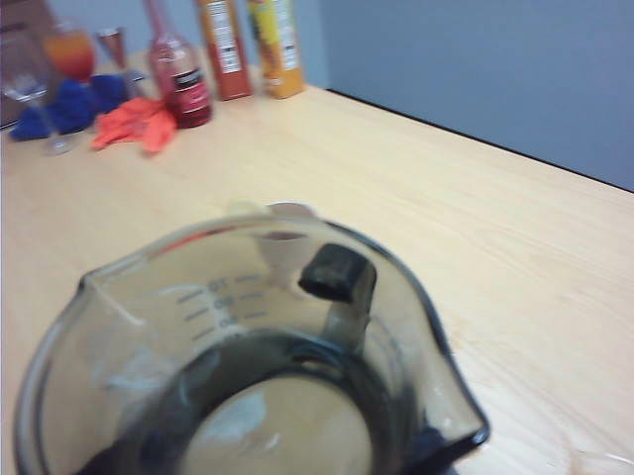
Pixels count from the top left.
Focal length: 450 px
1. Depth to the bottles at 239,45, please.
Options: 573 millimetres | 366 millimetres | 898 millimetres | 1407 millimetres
898 millimetres
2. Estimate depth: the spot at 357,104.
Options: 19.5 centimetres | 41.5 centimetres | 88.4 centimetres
88.4 centimetres
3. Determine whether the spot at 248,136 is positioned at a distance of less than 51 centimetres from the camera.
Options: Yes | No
No
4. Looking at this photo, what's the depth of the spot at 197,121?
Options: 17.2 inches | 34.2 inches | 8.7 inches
34.2 inches
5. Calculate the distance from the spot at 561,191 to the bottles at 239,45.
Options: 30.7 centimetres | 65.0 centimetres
65.0 centimetres
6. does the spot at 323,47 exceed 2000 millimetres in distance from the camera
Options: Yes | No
Yes
